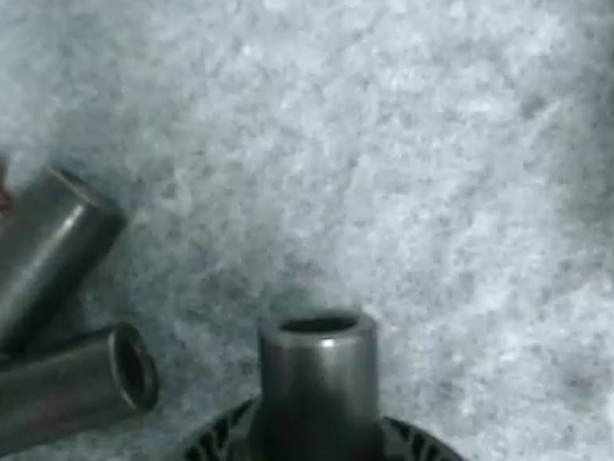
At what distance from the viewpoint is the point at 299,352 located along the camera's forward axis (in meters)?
0.107

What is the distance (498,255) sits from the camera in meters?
0.134

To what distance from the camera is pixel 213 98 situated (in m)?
0.150

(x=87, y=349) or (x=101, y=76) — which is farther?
(x=101, y=76)

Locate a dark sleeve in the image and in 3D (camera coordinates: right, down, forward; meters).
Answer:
(317, 380), at (0.002, 0.022, 0.107)

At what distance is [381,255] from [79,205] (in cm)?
5.7

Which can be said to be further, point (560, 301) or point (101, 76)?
point (101, 76)

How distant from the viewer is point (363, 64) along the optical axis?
146 mm

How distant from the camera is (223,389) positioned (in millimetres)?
138

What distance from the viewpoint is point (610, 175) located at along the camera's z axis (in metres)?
0.133

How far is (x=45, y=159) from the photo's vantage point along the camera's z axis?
15.5 cm

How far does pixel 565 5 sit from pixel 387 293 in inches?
2.57

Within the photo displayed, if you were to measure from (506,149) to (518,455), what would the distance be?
5.7 cm

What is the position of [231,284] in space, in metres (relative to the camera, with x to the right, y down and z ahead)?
(-0.015, 0.011, 0.142)

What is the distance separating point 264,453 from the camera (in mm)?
115

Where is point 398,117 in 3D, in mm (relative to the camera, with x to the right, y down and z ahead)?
(18, -22, 142)
